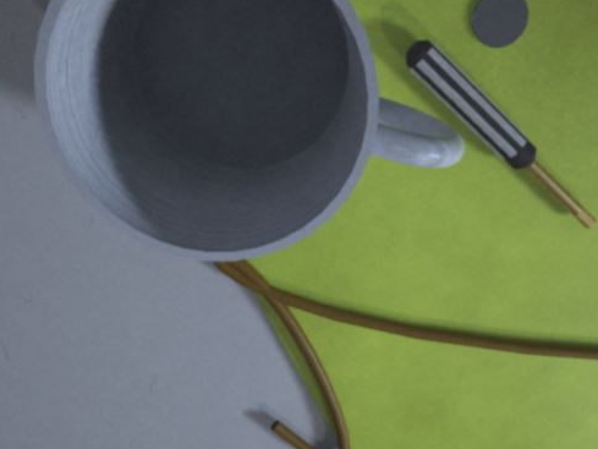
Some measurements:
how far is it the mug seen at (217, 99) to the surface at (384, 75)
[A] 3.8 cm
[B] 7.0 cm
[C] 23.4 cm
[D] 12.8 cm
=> B
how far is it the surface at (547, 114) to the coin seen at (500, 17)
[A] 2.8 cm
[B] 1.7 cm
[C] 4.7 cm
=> C
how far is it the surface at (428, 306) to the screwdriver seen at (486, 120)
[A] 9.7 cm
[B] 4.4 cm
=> A
